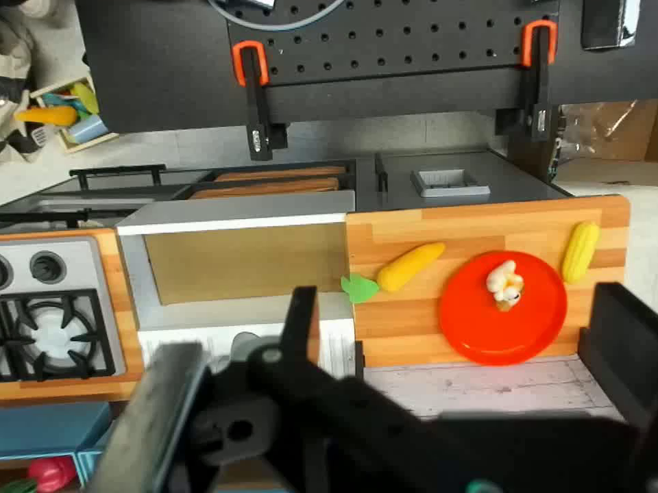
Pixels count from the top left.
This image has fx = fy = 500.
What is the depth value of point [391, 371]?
77.6 centimetres

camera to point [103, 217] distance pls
88.2 centimetres

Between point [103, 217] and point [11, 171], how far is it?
67.6 centimetres

